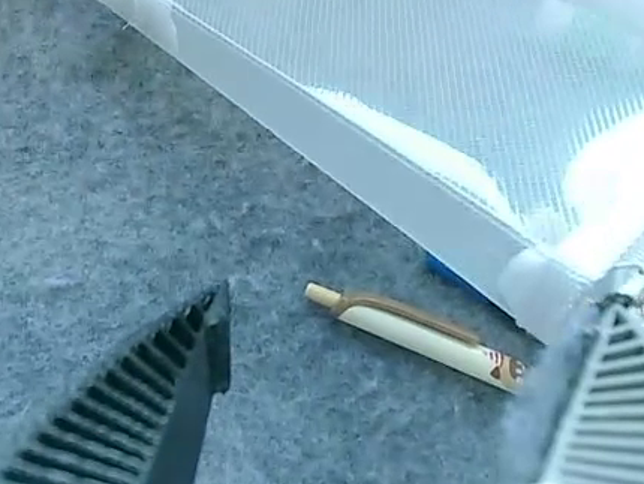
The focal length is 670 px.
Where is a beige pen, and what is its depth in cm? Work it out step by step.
Location: (403, 324)
Edges: (408, 348), (423, 312)
Size in the image = sqrt((423 - 408)^2 + (348 - 312)^2) = 39 px
Physical size: about 1.3 cm
Depth = focal length * physical size / size in the image = 670 * 1.3 / 39 = 22.3 cm
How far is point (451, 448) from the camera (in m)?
0.225
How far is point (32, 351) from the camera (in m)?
0.241
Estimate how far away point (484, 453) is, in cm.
22.4
